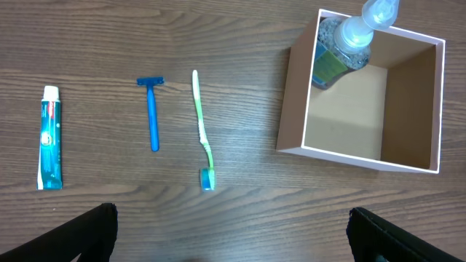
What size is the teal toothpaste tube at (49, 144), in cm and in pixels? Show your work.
True span ≈ 14.6 cm
Opposite edges: (49, 86), (49, 189)
Apparent span = 189 − 86 = 103 px
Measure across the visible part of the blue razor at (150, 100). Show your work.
True span ≈ 9.4 cm
Opposite edges: (150, 77), (150, 137)
Apparent span = 137 − 77 = 60 px
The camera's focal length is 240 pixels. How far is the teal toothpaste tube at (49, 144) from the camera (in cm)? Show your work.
Depth = focal length × true span / apparent span = 240 × 14.6 / 103 = 34.0 cm
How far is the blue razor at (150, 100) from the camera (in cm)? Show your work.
Depth = focal length × true span / apparent span = 240 × 9.4 / 60 = 37.6 cm
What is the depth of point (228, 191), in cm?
36.5
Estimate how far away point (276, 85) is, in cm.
39.8
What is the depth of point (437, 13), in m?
0.46
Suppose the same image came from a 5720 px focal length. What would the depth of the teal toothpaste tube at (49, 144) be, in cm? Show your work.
Depth = focal length × true span / apparent span = 5720 × 14.6 / 103 = 810.8 cm
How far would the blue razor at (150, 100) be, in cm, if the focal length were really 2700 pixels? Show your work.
Depth = focal length × true span / apparent span = 2700 × 9.4 / 60 = 423.0 cm
